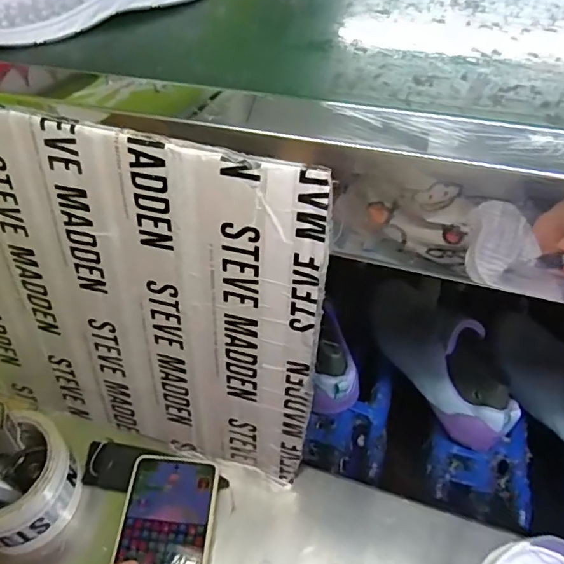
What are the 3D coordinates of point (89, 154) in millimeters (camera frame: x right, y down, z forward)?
(-125, -82, 310)

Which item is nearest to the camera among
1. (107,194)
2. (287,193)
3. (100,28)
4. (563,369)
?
(287,193)

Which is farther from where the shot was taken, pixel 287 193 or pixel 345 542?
pixel 345 542

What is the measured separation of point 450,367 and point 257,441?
0.219m

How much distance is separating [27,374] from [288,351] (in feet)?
0.975

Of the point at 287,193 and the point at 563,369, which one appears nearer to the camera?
the point at 287,193

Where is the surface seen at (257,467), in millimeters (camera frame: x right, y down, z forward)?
(-25, 174, 495)

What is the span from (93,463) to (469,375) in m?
0.387

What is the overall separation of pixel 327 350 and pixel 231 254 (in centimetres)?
22.9

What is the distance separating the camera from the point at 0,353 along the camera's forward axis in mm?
492

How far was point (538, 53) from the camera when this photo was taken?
0.347 meters

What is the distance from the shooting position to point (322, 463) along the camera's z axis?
1.789ft

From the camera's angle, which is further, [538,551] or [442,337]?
[442,337]

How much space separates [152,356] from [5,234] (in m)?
0.155

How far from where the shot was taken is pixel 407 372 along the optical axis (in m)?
0.588

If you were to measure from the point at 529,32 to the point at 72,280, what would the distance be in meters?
0.398

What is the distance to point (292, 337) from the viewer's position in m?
0.364

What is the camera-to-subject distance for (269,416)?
434mm

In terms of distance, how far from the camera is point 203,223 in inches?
12.54

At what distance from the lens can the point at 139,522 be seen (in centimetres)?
45.4

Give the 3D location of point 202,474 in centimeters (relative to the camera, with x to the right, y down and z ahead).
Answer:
(-7.5, 17.6, 47.9)

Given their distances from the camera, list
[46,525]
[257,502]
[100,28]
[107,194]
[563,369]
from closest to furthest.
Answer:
[107,194]
[100,28]
[46,525]
[257,502]
[563,369]

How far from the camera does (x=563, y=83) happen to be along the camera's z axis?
31.9cm
